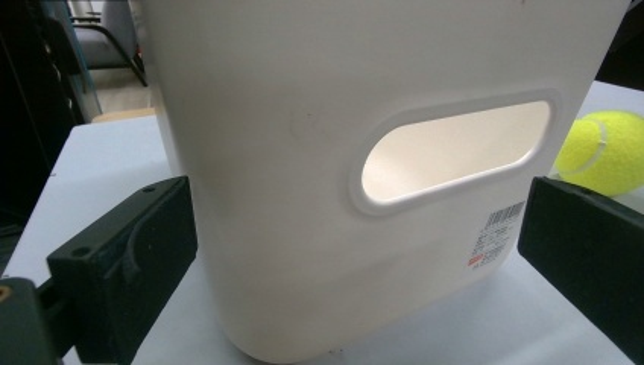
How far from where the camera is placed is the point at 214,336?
169 mm

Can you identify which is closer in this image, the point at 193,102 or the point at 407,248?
the point at 193,102

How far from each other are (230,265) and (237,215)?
2.1cm

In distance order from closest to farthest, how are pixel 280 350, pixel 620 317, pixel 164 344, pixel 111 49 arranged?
1. pixel 620 317
2. pixel 280 350
3. pixel 164 344
4. pixel 111 49

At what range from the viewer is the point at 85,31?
80.10 inches

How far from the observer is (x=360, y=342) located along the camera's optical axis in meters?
0.164

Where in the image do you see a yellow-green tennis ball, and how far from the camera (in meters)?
(603,151), 0.243 meters

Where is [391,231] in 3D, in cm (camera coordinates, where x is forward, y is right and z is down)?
(12.5, 2.6, 1.9)

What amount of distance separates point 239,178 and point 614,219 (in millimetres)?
87

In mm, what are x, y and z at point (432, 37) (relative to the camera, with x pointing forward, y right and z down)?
(89, 30, -39)

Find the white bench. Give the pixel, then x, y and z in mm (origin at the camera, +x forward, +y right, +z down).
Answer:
[114,152], at (330, -209, -30)

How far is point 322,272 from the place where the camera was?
12.0 centimetres

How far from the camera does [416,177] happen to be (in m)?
0.260

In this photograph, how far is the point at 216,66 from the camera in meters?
0.076

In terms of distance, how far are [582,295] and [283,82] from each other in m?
0.084

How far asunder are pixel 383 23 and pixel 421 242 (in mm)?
90

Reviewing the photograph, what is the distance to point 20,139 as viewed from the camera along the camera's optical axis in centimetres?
101.0

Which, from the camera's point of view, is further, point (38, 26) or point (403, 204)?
point (38, 26)

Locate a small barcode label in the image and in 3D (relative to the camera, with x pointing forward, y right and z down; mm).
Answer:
(498,236), at (171, 92, 28)

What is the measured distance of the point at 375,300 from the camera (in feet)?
0.487

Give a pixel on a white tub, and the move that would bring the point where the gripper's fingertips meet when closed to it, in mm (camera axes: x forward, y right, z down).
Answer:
[304, 189], offset (-14, -15, 0)
